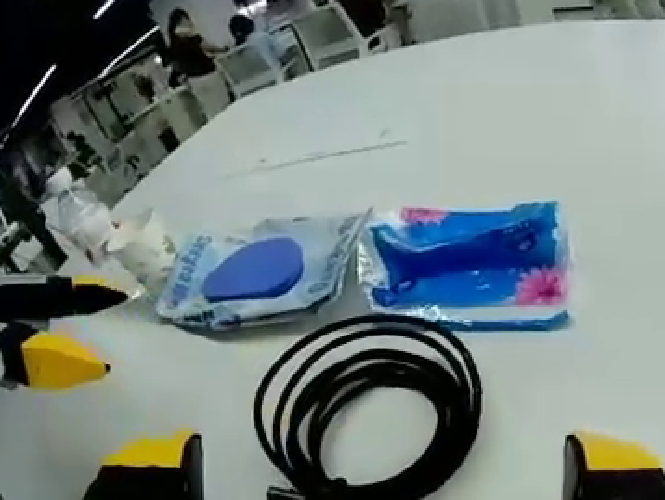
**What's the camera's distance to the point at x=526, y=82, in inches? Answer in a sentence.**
The estimated depth of the point at x=526, y=82 from the camera is 18.4 inches.

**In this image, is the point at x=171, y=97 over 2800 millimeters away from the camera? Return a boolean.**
true

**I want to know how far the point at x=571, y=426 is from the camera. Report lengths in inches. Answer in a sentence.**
The point at x=571, y=426 lies at roughly 5.8 inches from the camera.

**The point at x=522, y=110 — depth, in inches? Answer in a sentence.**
The estimated depth of the point at x=522, y=110 from the camera is 16.0 inches.

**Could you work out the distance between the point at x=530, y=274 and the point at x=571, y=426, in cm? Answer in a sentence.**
The vector from the point at x=530, y=274 to the point at x=571, y=426 has a length of 10.3 centimeters.

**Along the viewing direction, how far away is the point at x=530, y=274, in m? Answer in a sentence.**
The range from the camera to the point at x=530, y=274 is 0.223 meters.

